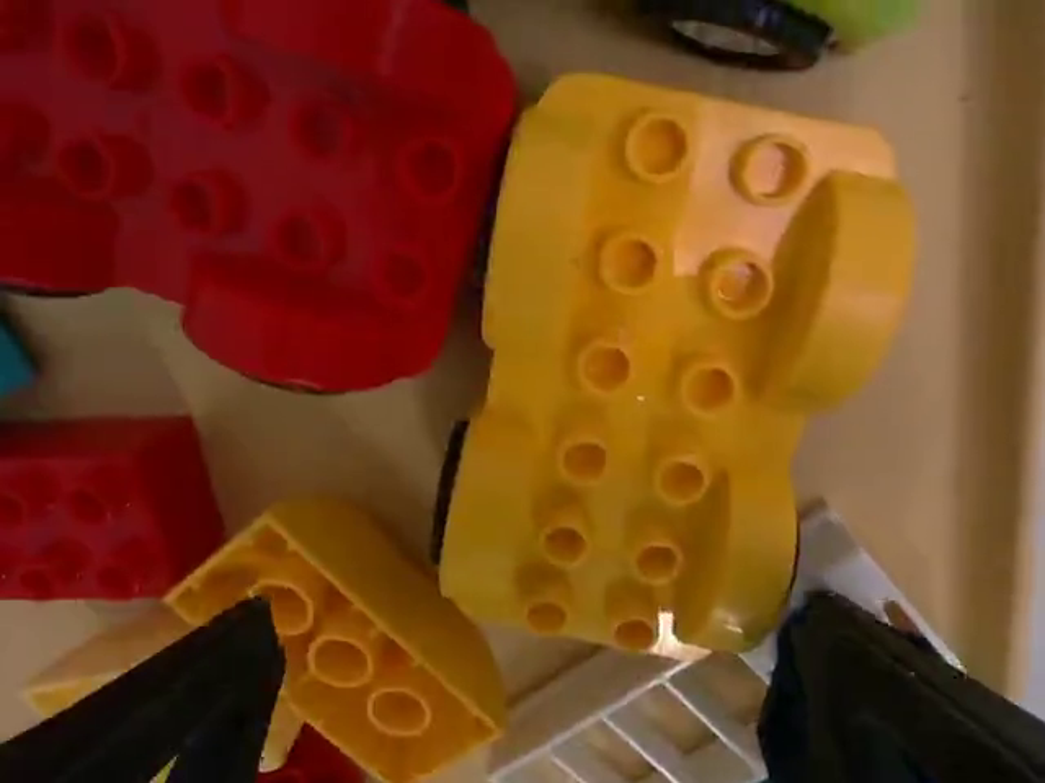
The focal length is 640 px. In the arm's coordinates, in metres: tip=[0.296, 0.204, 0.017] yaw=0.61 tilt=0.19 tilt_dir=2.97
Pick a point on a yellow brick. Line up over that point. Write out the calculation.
Yellow brick: pixel (702, 256)
Where the gripper would land: (549, 582)
Gap right in the image ≈ 0.021 m
Gap up in the image ≈ 0.053 m
Image right, in the arm's axes = (cos(yaw), sin(yaw)) = (cos(0.61), sin(0.61)) = (0.820, 0.573)
Image up, in the arm's axes = (-sin(yaw), cos(yaw)) = (-0.573, 0.820)
Move = gap right · image right + gap up · image up = 0.021 · (0.820, 0.573) + 0.053 · (-0.573, 0.820) = (-0.013, 0.055) m
Target = tip + move = (0.296, 0.204) + (-0.013, 0.055) = (0.283, 0.259) m
Length of the move = √((-0.013)² + 0.055²) = 0.057 m
Lined up already (within 0.02 m)? 0.057 ≥ 0.02, so no
